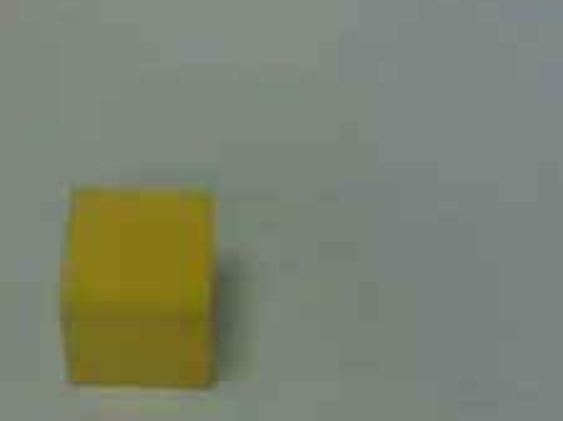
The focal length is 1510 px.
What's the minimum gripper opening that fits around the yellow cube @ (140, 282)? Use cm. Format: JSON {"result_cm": 3.9}
